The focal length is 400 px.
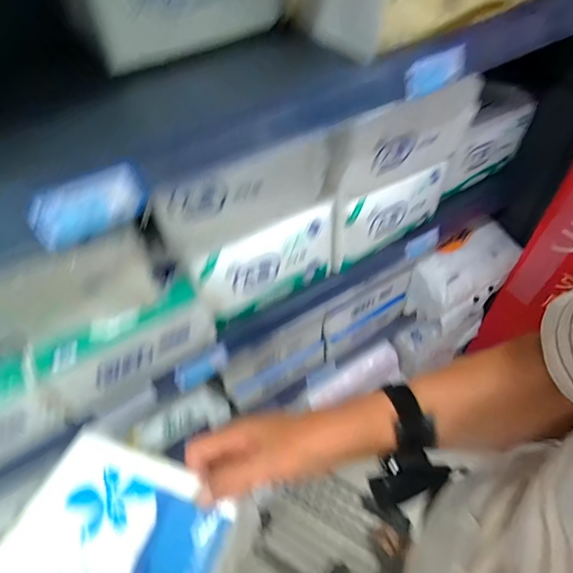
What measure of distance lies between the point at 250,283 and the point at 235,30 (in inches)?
13.20

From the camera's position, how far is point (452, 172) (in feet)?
2.49

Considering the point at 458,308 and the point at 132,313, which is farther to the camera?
the point at 458,308

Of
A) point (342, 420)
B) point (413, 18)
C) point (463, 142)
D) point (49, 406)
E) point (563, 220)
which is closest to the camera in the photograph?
point (342, 420)

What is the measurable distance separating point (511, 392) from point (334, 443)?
15.6 cm

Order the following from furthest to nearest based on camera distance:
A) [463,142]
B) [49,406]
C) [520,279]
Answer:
1. [520,279]
2. [463,142]
3. [49,406]

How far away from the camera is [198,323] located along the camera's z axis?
1.948 ft

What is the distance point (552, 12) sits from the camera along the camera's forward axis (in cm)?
51.3

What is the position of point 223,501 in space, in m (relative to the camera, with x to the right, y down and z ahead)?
(-0.050, 0.171, 0.321)

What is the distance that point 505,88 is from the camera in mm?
707

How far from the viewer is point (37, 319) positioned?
48.2cm

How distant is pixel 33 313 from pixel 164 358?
18.0 centimetres

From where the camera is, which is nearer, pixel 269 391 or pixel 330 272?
pixel 330 272

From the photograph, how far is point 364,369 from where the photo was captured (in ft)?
3.26

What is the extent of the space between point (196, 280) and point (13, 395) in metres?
0.27

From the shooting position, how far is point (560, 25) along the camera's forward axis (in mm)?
546

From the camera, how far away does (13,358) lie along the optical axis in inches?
20.07

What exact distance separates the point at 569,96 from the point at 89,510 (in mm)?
882

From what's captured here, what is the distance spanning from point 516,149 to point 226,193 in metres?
0.60

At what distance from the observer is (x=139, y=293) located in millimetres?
514

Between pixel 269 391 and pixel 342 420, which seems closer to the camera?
pixel 342 420

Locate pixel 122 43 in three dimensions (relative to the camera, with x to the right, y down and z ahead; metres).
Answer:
(-0.186, -0.275, 0.458)

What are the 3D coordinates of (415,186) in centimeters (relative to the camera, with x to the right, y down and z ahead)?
(21.4, -16.6, 66.9)
